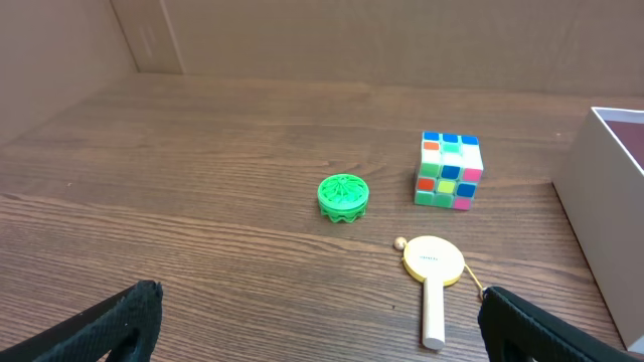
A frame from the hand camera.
Filling the blank in 'the coloured puzzle cube at (450, 165) is to the ___ of the green toy', which word makes it false, right or left?
Left.
Moving sideways, through which edge could the coloured puzzle cube at (450, 165) leave the frame only after the longer trip: left or right?
Left.
